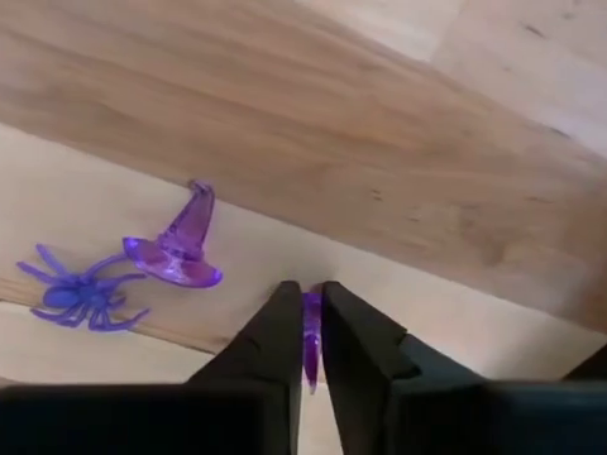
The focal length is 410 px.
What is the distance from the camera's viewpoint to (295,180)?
9.1 centimetres

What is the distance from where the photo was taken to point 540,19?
0.08 meters

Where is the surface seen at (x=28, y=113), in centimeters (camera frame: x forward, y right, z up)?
(7.8, -5.5, 2.3)

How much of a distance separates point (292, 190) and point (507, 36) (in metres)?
0.05

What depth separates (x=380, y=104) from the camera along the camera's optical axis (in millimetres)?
83

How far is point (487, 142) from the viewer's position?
0.294ft

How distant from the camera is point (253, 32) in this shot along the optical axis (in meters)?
0.07

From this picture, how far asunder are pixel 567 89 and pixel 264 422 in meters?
0.09

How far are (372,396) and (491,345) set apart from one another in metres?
0.08

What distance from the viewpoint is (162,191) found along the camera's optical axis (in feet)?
0.30

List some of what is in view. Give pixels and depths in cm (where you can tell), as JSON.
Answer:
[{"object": "purple spider", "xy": [76, 293], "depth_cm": 10.3}, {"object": "purple witch hat", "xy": [178, 247], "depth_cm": 9.6}, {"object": "thin purple trinket", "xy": [310, 331]}]

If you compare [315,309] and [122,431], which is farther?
[315,309]

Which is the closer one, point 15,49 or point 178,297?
point 15,49

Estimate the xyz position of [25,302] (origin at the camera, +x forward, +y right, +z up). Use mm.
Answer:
(105, -75, -20)

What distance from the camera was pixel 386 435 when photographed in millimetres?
61

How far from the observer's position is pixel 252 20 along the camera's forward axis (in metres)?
0.07

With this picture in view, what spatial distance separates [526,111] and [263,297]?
0.244 ft

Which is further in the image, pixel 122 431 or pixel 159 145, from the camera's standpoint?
pixel 159 145
